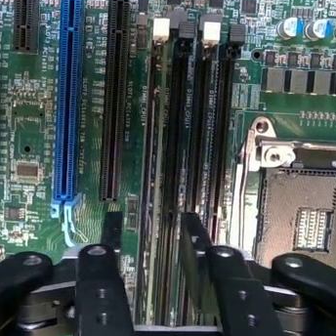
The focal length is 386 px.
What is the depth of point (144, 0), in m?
0.172
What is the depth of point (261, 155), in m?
0.172
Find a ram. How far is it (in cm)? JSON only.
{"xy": [157, 170], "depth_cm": 17.8}
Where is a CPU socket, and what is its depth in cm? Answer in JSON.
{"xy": [313, 209], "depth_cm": 17.8}
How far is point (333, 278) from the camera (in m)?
0.095
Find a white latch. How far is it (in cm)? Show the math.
Location: (162, 26)
Edge pixels: (161, 17), (161, 43)
Size in the image = 43 − 17 = 26 px
Physical size ≈ 1.0 cm
Distance = focal length × physical size / size in the image = 386 × 1.0 / 26 = 14.8 cm
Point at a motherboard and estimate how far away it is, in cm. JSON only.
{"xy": [36, 130], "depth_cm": 18.0}
